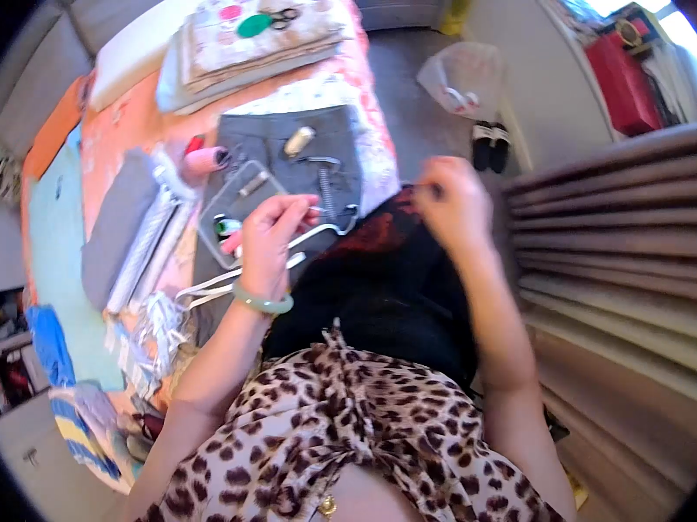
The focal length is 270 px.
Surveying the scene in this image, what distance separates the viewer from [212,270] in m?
0.47

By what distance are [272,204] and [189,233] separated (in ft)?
1.08

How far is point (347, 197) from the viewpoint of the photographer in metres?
0.47

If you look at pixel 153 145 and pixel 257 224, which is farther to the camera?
pixel 153 145

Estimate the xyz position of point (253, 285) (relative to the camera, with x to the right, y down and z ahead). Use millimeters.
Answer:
(-105, 27, 282)

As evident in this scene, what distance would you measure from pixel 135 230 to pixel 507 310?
0.65 meters

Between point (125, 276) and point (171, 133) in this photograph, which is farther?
point (171, 133)

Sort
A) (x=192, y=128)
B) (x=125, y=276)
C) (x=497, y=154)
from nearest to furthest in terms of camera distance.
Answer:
1. (x=125, y=276)
2. (x=192, y=128)
3. (x=497, y=154)

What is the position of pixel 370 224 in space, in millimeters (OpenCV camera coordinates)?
(39, -65, 467)

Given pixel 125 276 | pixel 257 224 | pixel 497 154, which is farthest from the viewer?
pixel 497 154

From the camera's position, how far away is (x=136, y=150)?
381 mm

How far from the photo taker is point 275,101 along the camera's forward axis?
0.45 metres

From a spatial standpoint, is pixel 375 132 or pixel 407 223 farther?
pixel 375 132

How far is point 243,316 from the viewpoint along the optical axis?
0.919 ft

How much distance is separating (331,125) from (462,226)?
294mm

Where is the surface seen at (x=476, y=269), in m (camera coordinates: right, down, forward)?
(0.156, 0.010, 0.302)

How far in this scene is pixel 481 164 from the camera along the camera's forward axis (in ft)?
3.40

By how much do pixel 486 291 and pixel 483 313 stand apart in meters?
0.03

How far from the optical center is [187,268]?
1.645 ft

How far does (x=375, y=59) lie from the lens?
994mm

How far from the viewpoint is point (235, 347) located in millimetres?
280

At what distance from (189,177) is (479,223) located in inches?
21.32

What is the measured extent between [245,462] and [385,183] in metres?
0.50
